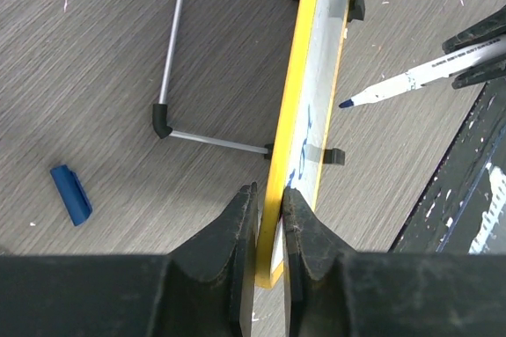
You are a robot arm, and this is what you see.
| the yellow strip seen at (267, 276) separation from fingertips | 3.3 cm |
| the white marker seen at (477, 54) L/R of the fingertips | right |
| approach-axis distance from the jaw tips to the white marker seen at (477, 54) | 5.8 cm |
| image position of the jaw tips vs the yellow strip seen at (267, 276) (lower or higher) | higher |
